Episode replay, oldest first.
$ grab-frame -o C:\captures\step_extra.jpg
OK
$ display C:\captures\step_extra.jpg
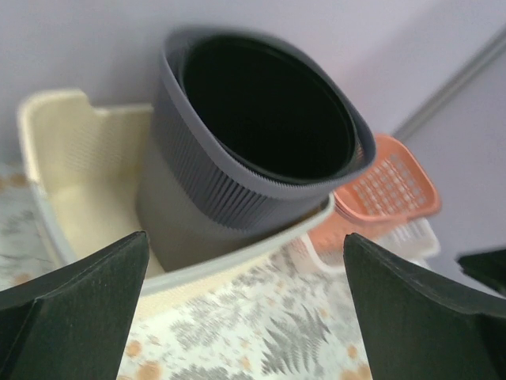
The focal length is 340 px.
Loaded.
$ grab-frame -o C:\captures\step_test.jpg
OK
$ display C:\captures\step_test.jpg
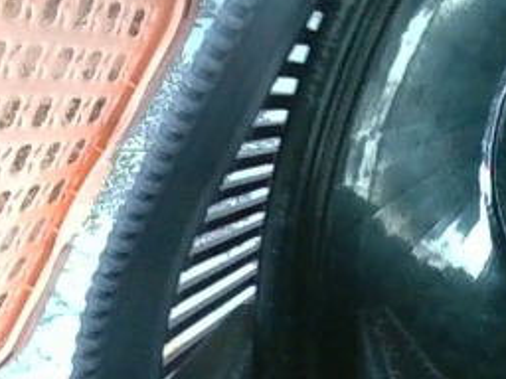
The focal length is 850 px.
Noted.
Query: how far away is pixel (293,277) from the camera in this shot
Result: approximately 5.1 inches
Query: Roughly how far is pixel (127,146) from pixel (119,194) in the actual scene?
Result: approximately 1.0 inches
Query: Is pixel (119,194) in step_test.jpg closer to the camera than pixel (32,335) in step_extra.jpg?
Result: no
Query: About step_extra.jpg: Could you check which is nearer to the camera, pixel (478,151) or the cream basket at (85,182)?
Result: the cream basket at (85,182)
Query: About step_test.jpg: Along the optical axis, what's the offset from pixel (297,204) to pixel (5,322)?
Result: approximately 12.8 inches
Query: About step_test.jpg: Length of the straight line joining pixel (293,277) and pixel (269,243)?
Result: approximately 0.3 inches
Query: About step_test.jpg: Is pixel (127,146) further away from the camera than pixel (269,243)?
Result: yes
